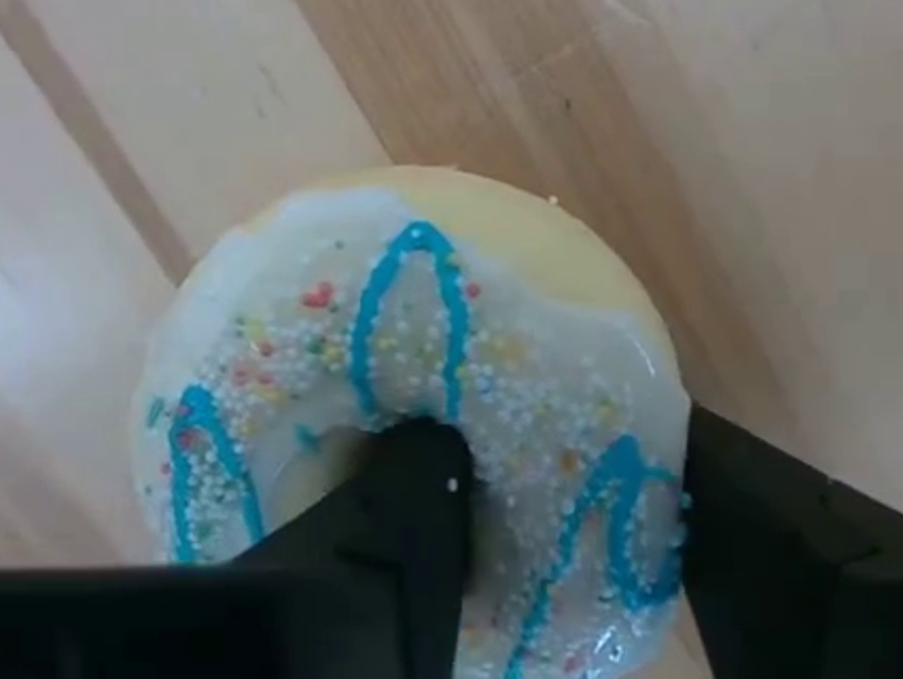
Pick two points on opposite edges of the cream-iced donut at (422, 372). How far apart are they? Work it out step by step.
Actual span: about 7.0 cm
Edges: (159, 327), (688, 497)
Span in the image = sqrt((688 - 159)^2 + (497 - 327)^2) = 556 px
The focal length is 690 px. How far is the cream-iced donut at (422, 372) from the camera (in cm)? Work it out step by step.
Depth = focal length * actual span / span in the image = 690 * 7.0 / 556 = 8.7 cm
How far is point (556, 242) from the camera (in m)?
0.084
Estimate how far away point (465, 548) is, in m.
0.087
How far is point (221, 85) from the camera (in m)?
0.102
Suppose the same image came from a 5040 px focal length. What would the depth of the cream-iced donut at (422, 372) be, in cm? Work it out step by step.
Depth = focal length * actual span / span in the image = 5040 * 7.0 / 556 = 63.5 cm
